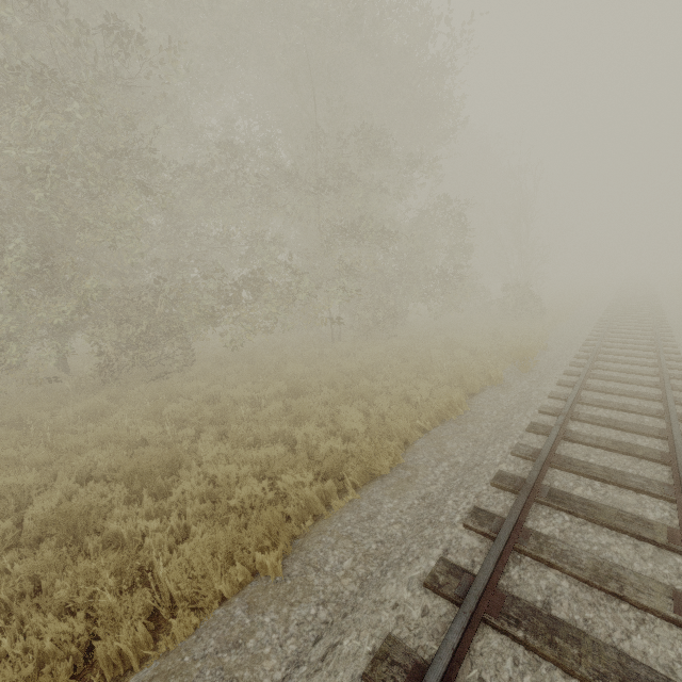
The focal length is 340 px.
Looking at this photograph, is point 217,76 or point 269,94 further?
point 269,94

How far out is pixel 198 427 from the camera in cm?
828

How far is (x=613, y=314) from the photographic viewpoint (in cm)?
1669

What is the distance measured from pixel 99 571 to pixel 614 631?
17.3 feet

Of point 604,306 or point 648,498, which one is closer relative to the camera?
point 648,498

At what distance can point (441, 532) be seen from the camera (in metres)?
4.02

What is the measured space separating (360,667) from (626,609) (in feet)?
7.98

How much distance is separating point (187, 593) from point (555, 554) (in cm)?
395

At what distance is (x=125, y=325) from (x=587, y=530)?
12.3m

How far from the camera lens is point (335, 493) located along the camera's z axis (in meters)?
5.54

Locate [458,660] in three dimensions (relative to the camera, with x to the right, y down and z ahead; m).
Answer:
(0.92, 2.48, 2.65)

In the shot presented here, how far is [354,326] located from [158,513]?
13545mm

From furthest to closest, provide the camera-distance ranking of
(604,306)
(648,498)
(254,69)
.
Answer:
(604,306) > (254,69) > (648,498)

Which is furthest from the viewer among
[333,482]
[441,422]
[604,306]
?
[604,306]

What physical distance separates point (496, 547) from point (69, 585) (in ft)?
16.1

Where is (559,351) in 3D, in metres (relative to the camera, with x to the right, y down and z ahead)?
(7.78, 0.36, 12.11)

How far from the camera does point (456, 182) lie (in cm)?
3177

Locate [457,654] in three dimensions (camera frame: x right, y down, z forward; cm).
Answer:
(92, 247, 268)

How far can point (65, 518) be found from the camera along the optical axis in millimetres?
4809

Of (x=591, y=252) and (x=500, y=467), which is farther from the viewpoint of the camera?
(x=591, y=252)

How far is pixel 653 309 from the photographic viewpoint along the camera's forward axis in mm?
17719

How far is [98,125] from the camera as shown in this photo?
28.2 ft
